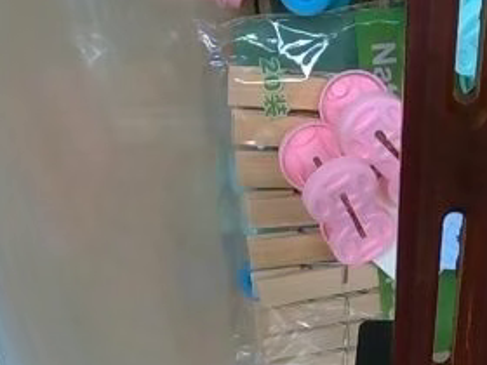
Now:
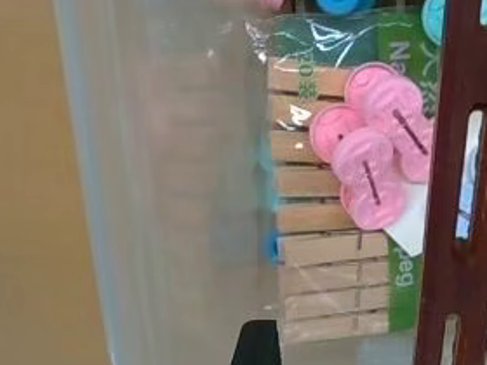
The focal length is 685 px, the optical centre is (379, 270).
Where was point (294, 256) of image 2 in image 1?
[270, 294]
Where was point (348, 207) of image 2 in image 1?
[329, 241]
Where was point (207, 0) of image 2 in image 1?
[152, 1]
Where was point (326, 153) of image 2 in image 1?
[299, 180]
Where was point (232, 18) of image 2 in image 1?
[181, 23]
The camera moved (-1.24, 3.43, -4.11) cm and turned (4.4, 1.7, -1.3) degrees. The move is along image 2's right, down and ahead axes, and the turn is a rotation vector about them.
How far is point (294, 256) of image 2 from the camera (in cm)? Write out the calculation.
Match in image 1: (270, 294)
Lens distortion: small
Without the rotation = (270, 294) rotated by (-4.4, -1.7, 1.3) degrees = (247, 344)
Shift in y = 344 - 256 = 88 px
Pixels from centre = 344 - 270 = 74 px
Depth = (focal length * move down - pixels from centre * move ahead) / shift = (685 * 3.43 - 74 * (-4.11)) / 88 = (2349.55 - (-304.14)) / 88 = 2653.69 / 88 = 30.2 cm
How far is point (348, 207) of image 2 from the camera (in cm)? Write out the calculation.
Match in image 1: (329, 241)
Lens distortion: small
Without the rotation = (329, 241) rotated by (-4.4, -1.7, 1.3) degrees = (309, 292)
Shift in y = 292 - 207 = 85 px
Pixels from centre = 292 - 270 = 22 px
Depth = (focal length * move down - pixels from centre * move ahead) / shift = (685 * 3.43 - 22 * (-4.11)) / 85 = (2349.55 - (-90.42)) / 85 = 2439.97 / 85 = 28.7 cm
